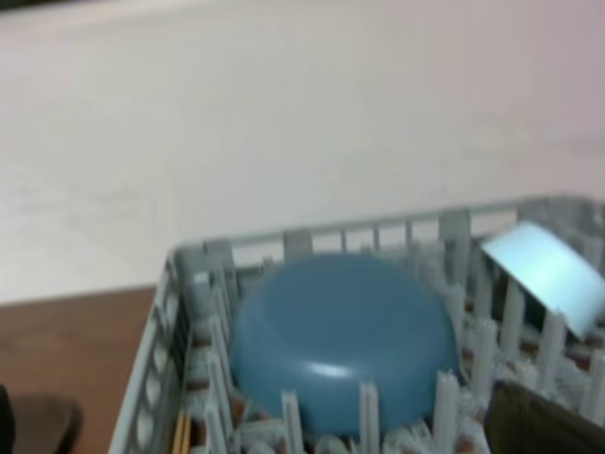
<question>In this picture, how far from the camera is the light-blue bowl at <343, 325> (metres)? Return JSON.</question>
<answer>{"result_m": 0.361}</answer>
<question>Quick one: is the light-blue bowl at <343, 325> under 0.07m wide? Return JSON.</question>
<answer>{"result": false}</answer>
